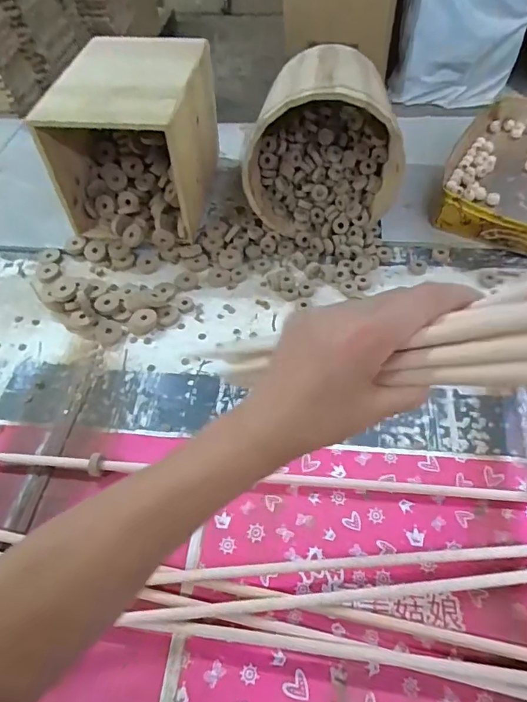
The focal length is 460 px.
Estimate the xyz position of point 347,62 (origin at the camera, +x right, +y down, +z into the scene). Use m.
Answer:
(0.121, -0.417, 0.668)

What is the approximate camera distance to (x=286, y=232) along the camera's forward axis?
74.1 cm

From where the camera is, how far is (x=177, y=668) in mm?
410

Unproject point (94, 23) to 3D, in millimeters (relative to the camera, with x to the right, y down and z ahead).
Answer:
(-533, -1037, 1461)

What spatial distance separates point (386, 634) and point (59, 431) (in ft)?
1.363

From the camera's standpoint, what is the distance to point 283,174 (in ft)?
2.397

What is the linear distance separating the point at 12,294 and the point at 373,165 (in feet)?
1.927

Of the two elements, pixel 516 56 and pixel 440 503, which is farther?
pixel 516 56

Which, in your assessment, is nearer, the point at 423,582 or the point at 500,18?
the point at 423,582

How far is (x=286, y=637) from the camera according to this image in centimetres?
42.2

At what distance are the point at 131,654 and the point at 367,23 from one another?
216.3cm

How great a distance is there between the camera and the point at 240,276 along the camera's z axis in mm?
703

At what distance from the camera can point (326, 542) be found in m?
0.471

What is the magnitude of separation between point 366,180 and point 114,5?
130.6cm

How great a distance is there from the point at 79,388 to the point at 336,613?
15.68 inches

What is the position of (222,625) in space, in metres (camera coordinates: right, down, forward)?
(-0.038, 0.253, 0.425)

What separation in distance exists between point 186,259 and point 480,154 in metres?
0.543

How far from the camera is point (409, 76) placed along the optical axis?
6.654 ft

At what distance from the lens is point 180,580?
1.438ft

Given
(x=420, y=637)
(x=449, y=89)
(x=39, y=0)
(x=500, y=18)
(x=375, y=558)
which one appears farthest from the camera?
(x=449, y=89)

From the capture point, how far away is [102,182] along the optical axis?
0.756 m

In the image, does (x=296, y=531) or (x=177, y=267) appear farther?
(x=177, y=267)

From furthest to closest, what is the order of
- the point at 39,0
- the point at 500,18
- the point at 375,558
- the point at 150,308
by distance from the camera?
the point at 500,18
the point at 39,0
the point at 150,308
the point at 375,558
